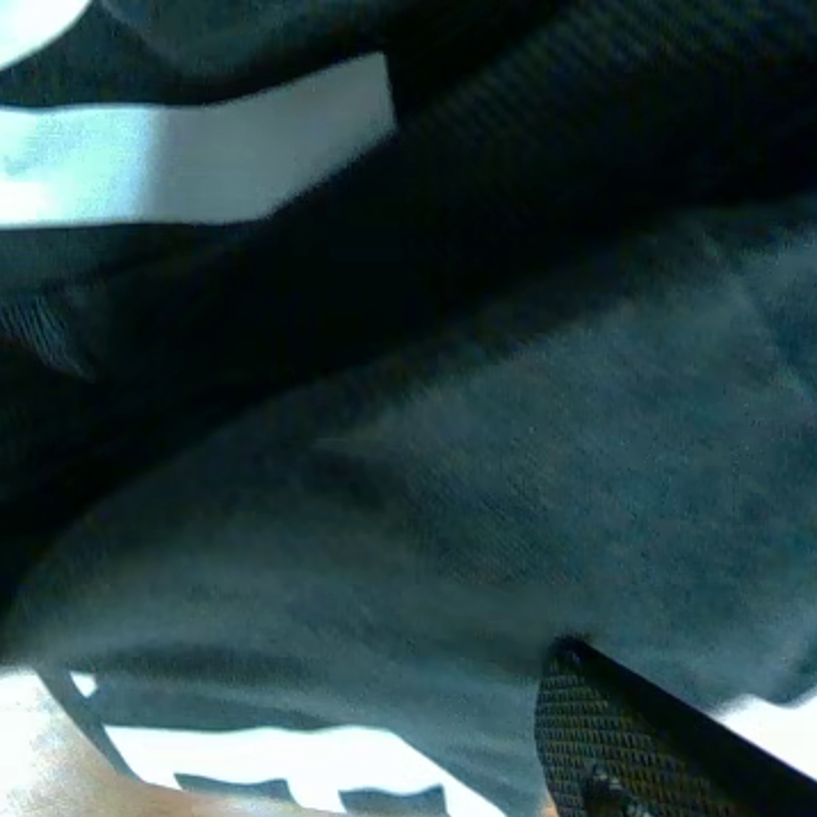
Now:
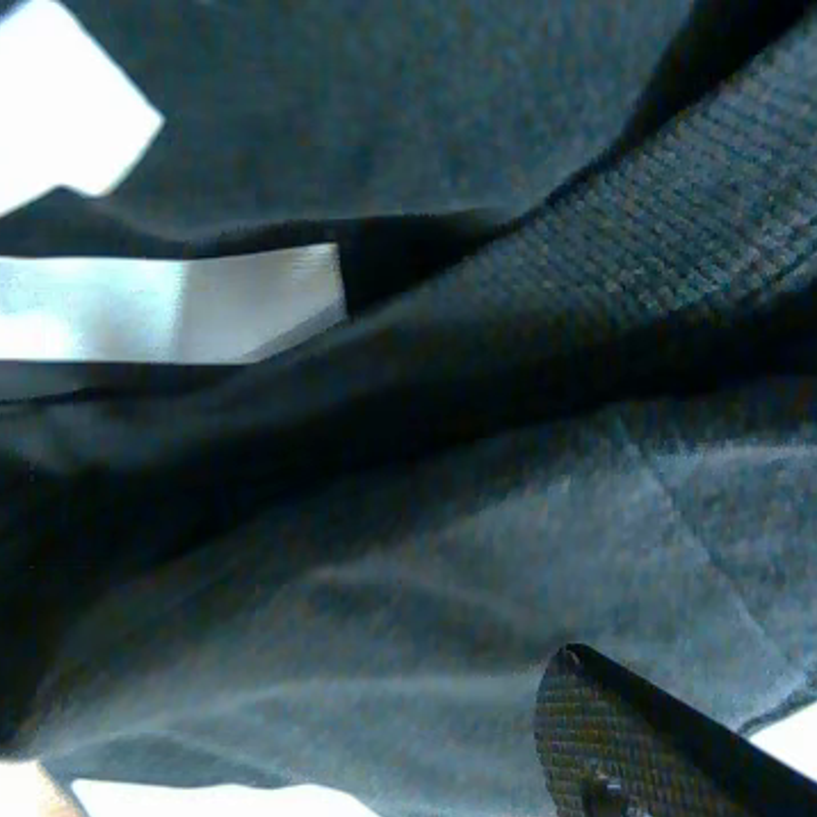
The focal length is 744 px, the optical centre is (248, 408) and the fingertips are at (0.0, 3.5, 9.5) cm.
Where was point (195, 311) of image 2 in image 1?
[223, 151]
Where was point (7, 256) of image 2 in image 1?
[16, 107]
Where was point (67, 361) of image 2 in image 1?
[80, 225]
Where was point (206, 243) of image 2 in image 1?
[237, 68]
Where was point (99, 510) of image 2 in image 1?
[110, 417]
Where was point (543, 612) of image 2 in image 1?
[595, 488]
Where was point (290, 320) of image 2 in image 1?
[335, 151]
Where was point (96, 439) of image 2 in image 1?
[113, 322]
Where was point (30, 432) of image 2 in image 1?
[43, 321]
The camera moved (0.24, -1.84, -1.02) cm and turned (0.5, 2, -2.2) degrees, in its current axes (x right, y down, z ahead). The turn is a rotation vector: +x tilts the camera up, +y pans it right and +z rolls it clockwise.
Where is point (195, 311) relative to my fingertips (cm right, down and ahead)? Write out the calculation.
Match in image 1: (223, 151)
Lens distortion: small
Corrected for the turn = (223, 151) rotated by (-0.5, -2, 2.2) degrees = (207, 157)
Shift in y = 157 - 311 = -154 px
Pixels from centre = 157 - 408 = -251 px
Depth = (focal length * move down - pixels from centre * move ahead) / shift = (744 * (-1.84) - (-251) * (-1.02)) / (-154) = (-1368.96 - 256.02) / (-154) = -1624.98 / (-154) = 10.6 cm
Right of the camera = (x - centre x) * depth / focal length = (195 - 248) * 10.6 / 744 = -0.8 cm
Down from the camera = (y - centre y) * depth / focal length = (311 - 408) * 10.6 / 744 = -1.4 cm
Offset = (right, down, depth) - fingertips = (-0.8, -1.4, 10.6) - (0.0, 3.5, 9.5) = (-0.8, -4.9, 1.1) cm
Between the fingers? no
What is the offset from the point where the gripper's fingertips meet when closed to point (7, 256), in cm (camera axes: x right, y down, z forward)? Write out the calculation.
Match in image 1: (16, 107)
Lens distortion: small
Corrected for the turn = (16, 107) rotated by (-0.5, -2, 2.2) degrees = (0, 102)
Shift in y = 102 - 256 = -154 px
Pixels from centre = 102 - 408 = -306 px
Depth = (focal length * move down - pixels from centre * move ahead) / shift = (744 * (-1.84) - (-306) * (-1.02)) / (-154) = (-1368.96 - 312.12) / (-154) = -1681.08 / (-154) = 10.9 cm
Right of the camera = (x - centre x) * depth / focal length = (7 - 248) * 10.9 / 744 = -3.5 cm
Down from the camera = (y - centre y) * depth / focal length = (256 - 408) * 10.9 / 744 = -2.2 cm
Offset = (right, down, depth) - fingertips = (-3.5, -2.2, 10.9) - (0.0, 3.5, 9.5) = (-3.5, -5.7, 1.4) cm
Between the fingers? no
